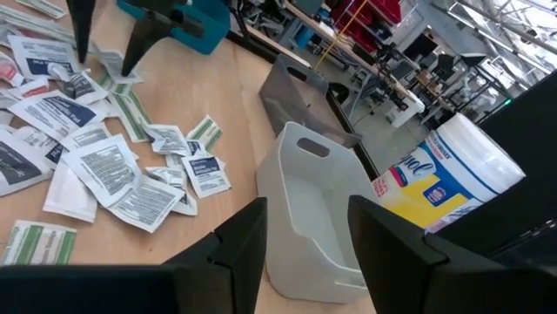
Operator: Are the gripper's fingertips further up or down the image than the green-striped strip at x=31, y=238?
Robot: The gripper's fingertips are further up in the image.
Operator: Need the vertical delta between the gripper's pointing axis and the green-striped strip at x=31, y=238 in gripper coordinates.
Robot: Approximately 5.8 cm down.
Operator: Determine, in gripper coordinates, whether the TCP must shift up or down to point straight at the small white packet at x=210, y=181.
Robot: It's down.
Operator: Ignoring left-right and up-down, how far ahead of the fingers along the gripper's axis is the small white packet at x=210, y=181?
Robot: Approx. 19.1 cm.
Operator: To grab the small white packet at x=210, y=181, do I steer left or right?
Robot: Looks like left.
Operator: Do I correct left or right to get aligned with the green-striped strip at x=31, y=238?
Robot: Looks like left.
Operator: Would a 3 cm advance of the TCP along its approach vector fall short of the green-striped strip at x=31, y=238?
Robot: yes
